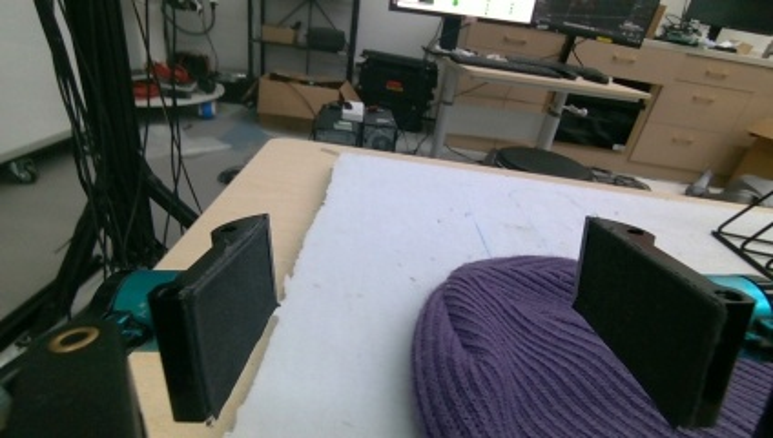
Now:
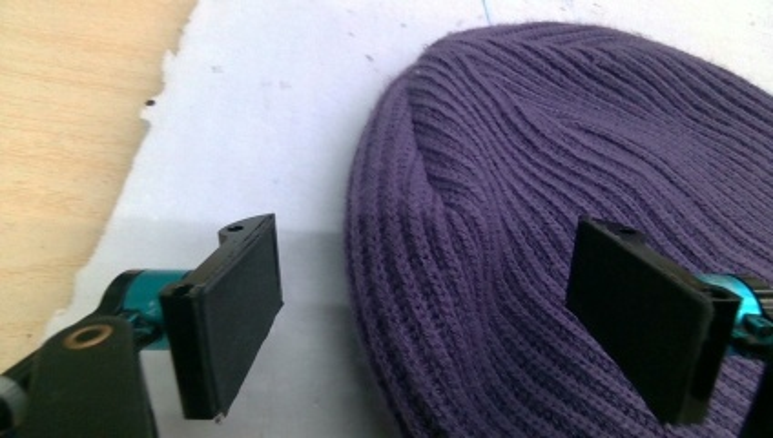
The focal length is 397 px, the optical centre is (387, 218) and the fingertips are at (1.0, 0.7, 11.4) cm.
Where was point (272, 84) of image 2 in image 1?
[352, 295]
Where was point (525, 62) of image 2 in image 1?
[515, 280]
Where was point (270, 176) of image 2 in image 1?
[355, 352]
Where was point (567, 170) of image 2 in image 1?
[552, 344]
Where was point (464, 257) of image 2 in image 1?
[490, 390]
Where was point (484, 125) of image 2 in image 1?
[493, 316]
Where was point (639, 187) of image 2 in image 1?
[602, 355]
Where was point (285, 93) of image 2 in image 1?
[360, 301]
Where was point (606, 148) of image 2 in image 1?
[576, 331]
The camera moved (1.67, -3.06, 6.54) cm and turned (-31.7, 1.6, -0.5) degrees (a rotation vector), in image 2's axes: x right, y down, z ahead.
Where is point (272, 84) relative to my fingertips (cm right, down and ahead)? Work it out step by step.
Same point in image 1: (352, 295)
Lens distortion: small
With the camera's turn undone = (352, 295) rotated by (31.7, -1.6, 0.5) degrees = (339, 67)
Shift in x = 339 − 272 = 67 px
Pixels from centre = 339 − 387 = -48 px
Depth = (focal length × move right − pixels from centre × move ahead) ÷ shift = (397 × 1.67 − (-48) × 6.54) ÷ 67 = (662.99 − (-313.92)) ÷ 67 = 976.91 ÷ 67 = 14.6 cm
Right of the camera = (x − centre x) × depth ÷ focal length = (272 − 387) × 14.6 ÷ 397 = -4.2 cm
Down from the camera = (y − centre y) × depth ÷ focal length = (84 − 218) × 14.6 ÷ 397 = -4.9 cm
From the fingertips = (right, down, depth) − fingertips = (-4.2, -4.9, 14.6) − (1.0, 0.7, 11.4) = (-5.2, -5.6, 3.2) cm
Between the fingers? no
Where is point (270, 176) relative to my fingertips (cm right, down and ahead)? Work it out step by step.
Same point in image 1: (355, 352)
Lens distortion: small
With the camera's turn undone = (355, 352) rotated by (31.7, -1.6, 0.5) degrees = (344, 126)
Shift in x = 344 − 270 = 74 px
Pixels from centre = 344 − 387 = -43 px
Depth = (focal length × move right − pixels from centre × move ahead) ÷ shift = (397 × 1.67 − (-43) × 6.54) ÷ 74 = (662.99 − (-281.22)) ÷ 74 = 944.21 ÷ 74 = 12.8 cm
Right of the camera = (x − centre x) × depth ÷ focal length = (270 − 387) × 12.8 ÷ 397 = -3.8 cm
Down from the camera = (y − centre y) × depth ÷ focal length = (176 − 218) × 12.8 ÷ 397 = -1.4 cm
From the fingertips = (right, down, depth) − fingertips = (-3.8, -1.4, 12.8) − (1.0, 0.7, 11.4) = (-4.8, -2.1, 1.4) cm
Between the fingers? no
